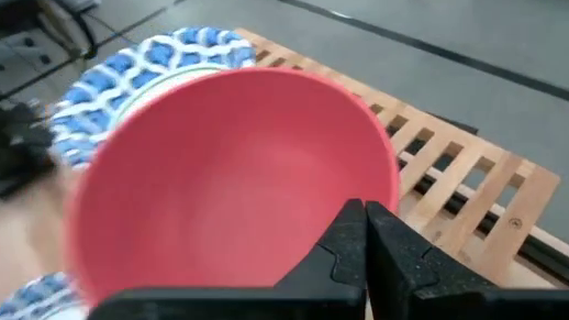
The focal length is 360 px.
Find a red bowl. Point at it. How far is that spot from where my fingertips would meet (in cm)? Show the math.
Where the fingertips would meet: pixel (367, 216), depth: about 10.9 cm
Red bowl: pixel (222, 178), depth: about 20.7 cm
Forward = object depth - fingertip depth = 20.7 - 10.9 = 9.8 cm
Right of the fingertips: about -7.5 cm
Down from the fingertips: about -0.5 cm
Total distance = sqrt(forward^2 + right^2 + down^2) = sqrt(9.8^2 + (-7.5)^2 + (-0.5)^2) = 12.4 cm
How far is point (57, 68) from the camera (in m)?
2.54
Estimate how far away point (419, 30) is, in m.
2.34
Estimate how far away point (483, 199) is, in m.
0.26
